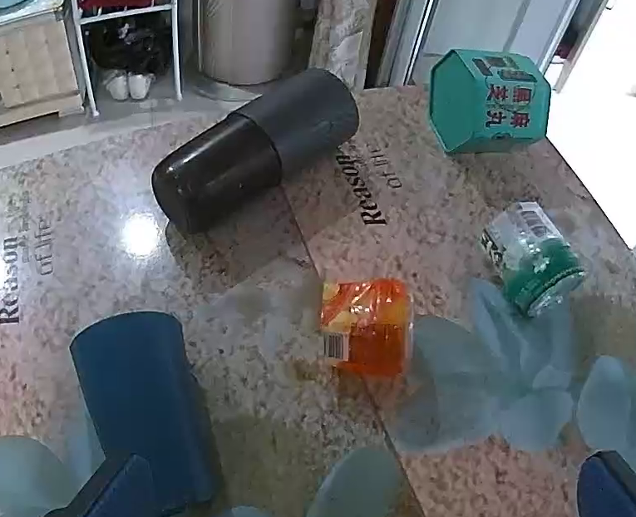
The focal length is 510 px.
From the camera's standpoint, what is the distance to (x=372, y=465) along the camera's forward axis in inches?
12.46

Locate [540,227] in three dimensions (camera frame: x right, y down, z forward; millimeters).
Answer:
(174, -27, 375)

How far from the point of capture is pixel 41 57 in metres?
1.350

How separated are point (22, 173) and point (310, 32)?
1.479 m

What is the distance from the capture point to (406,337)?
1.022 ft

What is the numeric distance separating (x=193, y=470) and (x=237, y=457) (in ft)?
0.187

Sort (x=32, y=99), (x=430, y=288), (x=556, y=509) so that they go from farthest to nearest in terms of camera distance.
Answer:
(x=32, y=99), (x=430, y=288), (x=556, y=509)

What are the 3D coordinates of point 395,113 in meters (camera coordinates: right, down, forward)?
(0.080, -0.157, 0.531)

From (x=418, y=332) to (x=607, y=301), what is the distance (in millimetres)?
195

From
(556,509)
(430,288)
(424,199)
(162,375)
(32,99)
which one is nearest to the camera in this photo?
(162,375)

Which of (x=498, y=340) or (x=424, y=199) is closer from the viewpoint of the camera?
(x=498, y=340)

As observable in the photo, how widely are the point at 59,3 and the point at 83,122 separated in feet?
1.412

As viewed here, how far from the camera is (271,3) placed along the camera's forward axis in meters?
1.477

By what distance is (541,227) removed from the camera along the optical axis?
37.5 cm

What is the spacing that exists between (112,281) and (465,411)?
28.6 cm

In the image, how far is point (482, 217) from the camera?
1.502ft

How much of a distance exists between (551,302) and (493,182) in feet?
0.507

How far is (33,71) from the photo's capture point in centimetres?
137.8

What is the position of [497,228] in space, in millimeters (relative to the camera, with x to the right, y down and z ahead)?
(142, -26, 389)

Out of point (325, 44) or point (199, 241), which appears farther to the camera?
point (325, 44)

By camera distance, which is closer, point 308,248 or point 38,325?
point 38,325

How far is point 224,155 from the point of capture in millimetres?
376

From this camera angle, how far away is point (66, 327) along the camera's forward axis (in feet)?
1.155
